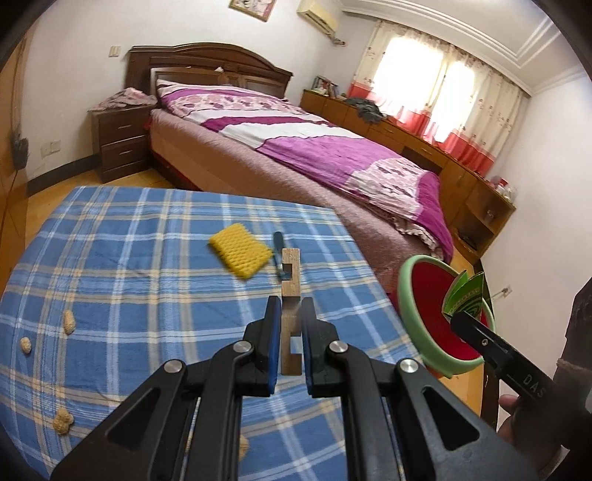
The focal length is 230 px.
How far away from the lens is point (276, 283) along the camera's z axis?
0.956 ft

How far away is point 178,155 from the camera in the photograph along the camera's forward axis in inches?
45.03

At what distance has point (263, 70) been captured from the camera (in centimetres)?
204.1

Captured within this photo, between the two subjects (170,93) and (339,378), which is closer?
(339,378)

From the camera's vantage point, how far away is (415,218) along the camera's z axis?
2.321 feet

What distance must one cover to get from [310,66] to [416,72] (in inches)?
62.02

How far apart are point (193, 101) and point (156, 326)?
5.479 feet

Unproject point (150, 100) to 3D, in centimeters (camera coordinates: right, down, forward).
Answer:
(-103.3, -104.1, 114.8)

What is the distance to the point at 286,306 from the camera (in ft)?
0.397

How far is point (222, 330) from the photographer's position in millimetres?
218

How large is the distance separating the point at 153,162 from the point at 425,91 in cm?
337.6

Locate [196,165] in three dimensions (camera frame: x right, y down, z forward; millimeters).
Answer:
(-518, -425, 1084)

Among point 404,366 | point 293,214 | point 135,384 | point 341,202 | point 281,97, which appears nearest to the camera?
point 404,366

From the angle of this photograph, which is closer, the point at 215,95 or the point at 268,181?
the point at 268,181

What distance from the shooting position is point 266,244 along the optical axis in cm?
34.4

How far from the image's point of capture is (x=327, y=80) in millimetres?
2871

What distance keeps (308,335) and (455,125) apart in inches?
138.97
